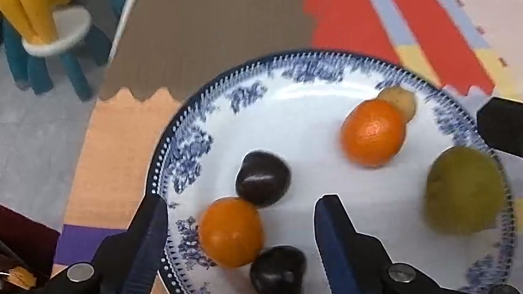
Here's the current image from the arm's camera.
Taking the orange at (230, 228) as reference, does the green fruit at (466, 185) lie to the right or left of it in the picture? right
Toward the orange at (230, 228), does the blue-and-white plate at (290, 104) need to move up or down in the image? down
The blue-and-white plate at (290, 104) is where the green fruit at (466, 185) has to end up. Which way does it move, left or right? left
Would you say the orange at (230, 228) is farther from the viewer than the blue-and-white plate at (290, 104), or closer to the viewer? closer
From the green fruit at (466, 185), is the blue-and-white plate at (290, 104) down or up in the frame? up
